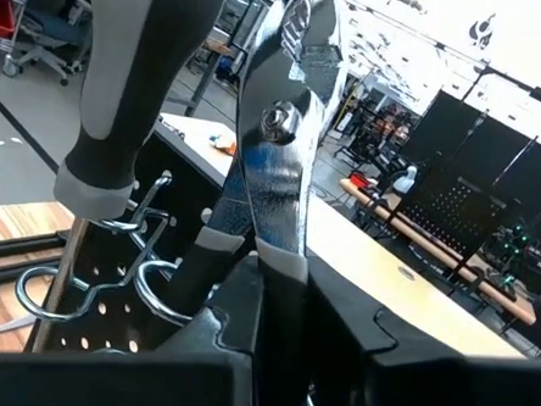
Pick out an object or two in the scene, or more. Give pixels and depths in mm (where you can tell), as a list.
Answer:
- silver rings (151, 281)
- pliers (279, 117): 94 mm
- grey-handled screwdriver (139, 93)

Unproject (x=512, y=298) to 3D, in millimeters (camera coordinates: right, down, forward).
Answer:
(1295, 511, 2196)

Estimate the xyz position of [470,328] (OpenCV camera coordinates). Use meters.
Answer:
(0.685, 0.431, 1.395)

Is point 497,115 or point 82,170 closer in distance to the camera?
point 82,170

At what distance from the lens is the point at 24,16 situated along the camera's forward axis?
2.978 meters

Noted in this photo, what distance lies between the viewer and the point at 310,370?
88 mm

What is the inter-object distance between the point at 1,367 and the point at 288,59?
0.275ft

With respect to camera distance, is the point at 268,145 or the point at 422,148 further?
the point at 422,148

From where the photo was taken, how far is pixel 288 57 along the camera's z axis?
0.313ft

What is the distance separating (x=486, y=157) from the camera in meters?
3.582

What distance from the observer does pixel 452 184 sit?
7.338ft

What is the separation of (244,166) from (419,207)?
2.353 meters

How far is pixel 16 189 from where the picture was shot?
75.86 inches

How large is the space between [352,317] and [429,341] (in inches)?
0.50

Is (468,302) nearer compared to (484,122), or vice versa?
(468,302)

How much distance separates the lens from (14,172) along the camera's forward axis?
203.3 centimetres

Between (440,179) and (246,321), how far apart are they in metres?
2.395

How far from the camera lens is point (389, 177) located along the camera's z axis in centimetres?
251.9
